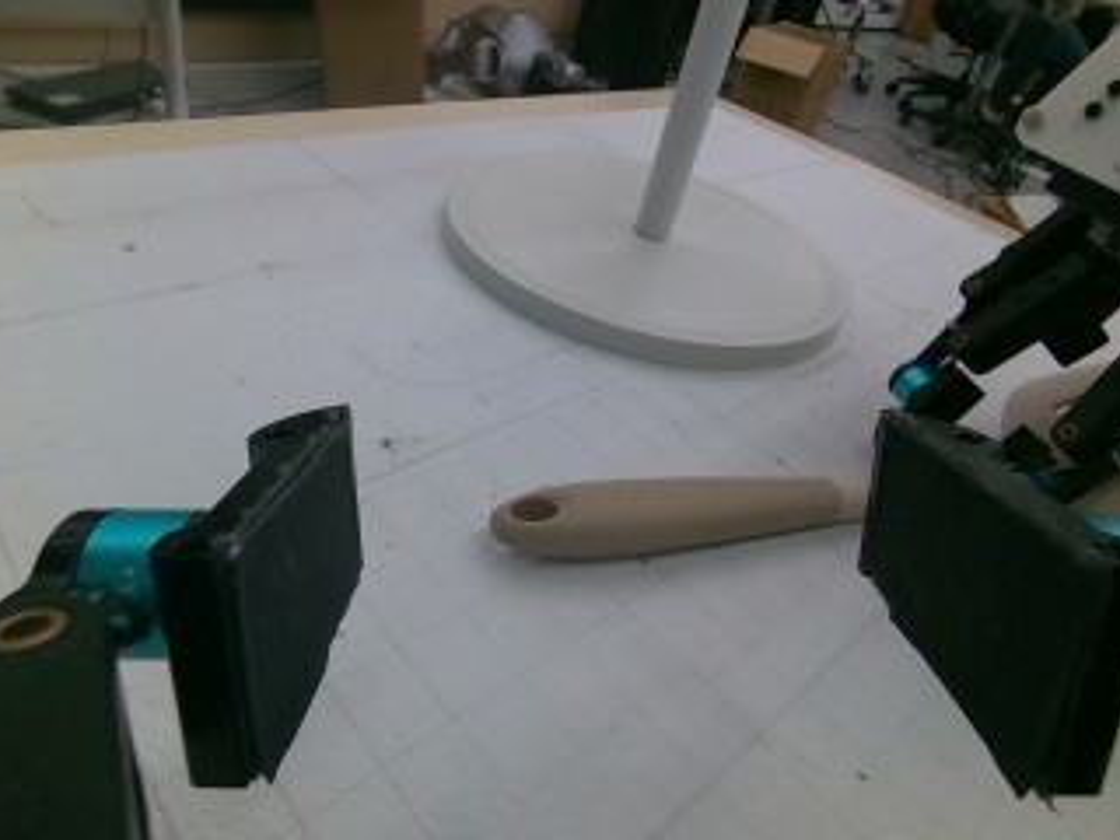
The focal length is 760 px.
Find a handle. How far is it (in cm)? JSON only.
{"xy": [596, 519], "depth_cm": 21.8}
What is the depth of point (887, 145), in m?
3.10
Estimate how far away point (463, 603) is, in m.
0.20
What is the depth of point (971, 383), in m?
0.28
